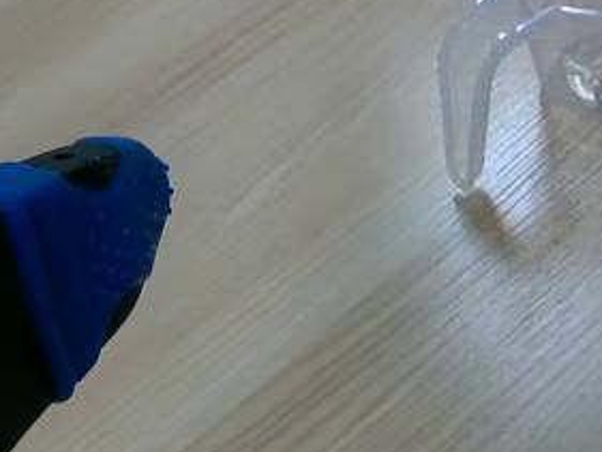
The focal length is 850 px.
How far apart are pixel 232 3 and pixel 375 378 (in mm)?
251

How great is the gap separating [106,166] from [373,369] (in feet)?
0.811

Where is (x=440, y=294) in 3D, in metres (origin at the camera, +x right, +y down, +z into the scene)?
(0.057, 0.028, 0.345)

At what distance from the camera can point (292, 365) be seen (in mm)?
350

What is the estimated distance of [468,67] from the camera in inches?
13.17

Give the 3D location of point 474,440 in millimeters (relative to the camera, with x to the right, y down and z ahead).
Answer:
(63, 78, 309)

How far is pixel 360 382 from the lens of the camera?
337 mm

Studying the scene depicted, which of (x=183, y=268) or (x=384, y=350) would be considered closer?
(x=384, y=350)

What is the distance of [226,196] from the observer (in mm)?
409

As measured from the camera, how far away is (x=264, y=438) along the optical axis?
33.7cm

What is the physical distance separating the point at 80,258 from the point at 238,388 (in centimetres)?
25.8

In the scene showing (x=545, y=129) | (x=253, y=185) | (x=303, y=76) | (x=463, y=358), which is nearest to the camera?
(x=463, y=358)

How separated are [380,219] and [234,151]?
9.0 centimetres

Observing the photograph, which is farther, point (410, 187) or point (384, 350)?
point (410, 187)

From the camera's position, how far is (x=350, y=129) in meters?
0.408

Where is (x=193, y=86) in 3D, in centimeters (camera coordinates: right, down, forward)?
(-5.6, -7.5, 45.7)

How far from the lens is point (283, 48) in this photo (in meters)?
0.453

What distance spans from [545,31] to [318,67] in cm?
15.3

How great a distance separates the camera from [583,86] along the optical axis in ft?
1.124

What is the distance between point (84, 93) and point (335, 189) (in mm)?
170

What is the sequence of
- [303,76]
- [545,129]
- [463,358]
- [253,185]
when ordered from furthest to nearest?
[303,76]
[253,185]
[545,129]
[463,358]

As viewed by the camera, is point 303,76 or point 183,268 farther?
point 303,76

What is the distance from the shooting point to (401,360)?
335mm
